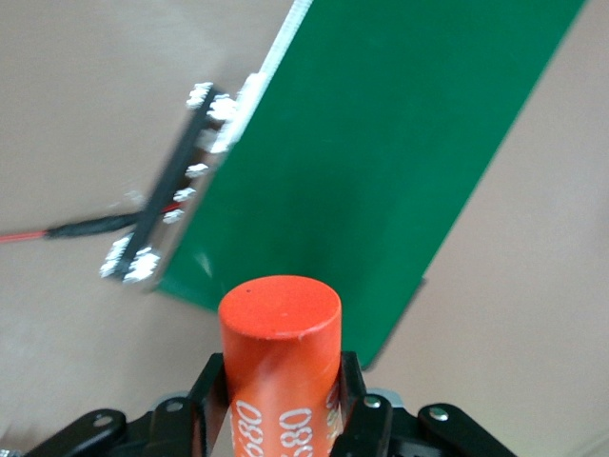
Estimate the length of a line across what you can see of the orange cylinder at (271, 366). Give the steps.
Physical size ~ 4.1 cm
Opposite edges: (225, 366), (339, 366)
Size in pixels = 339 - 225 = 114 px
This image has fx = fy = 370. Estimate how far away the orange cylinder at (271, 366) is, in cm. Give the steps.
Distance from the camera = focal length * physical size / size in pixels = 370 * 4.1 / 114 = 13.3 cm
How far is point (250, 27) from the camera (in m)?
0.245
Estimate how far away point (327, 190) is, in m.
0.214
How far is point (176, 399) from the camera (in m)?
0.118
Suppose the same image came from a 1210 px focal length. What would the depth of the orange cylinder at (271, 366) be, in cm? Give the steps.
Distance from the camera = focal length * physical size / size in pixels = 1210 * 4.1 / 114 = 43.5 cm
